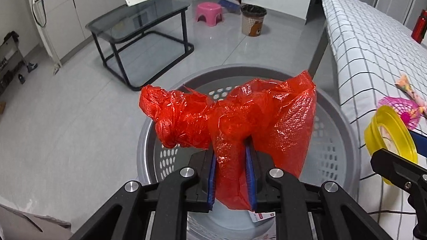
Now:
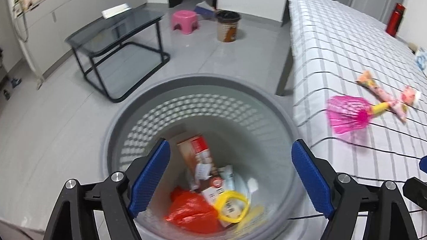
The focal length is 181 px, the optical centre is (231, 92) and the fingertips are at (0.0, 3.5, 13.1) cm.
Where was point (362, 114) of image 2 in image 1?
[405, 116]
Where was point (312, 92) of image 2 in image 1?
[360, 92]
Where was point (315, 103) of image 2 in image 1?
[364, 102]
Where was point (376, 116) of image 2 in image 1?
[415, 119]
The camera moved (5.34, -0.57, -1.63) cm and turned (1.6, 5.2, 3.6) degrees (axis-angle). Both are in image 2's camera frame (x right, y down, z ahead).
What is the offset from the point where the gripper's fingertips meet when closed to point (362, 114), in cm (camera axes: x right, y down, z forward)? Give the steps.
Same point in image 1: (405, 116)
Lens distortion: too large to triangulate
Depth by eye ≈ 20.9 cm
Right of the camera ≈ 18.8 cm
Down from the camera ≈ 3.1 cm
Offset = (right, down, depth) - fingertips = (18.8, 3.1, 20.9) - (0.0, 3.5, 13.1) = (18.8, -0.4, 7.8) cm
Between the fingers? no
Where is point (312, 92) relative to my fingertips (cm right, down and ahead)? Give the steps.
Same point in image 1: (360, 92)
Lens distortion: too large to triangulate
Depth by eye ≈ 27.0 cm
Right of the camera ≈ 13.0 cm
Down from the camera ≈ 0.0 cm
Offset = (right, down, depth) - fingertips = (13.0, 0.0, 27.0) - (0.0, 3.5, 13.1) = (13.0, -3.5, 13.9) cm
Between the fingers? no
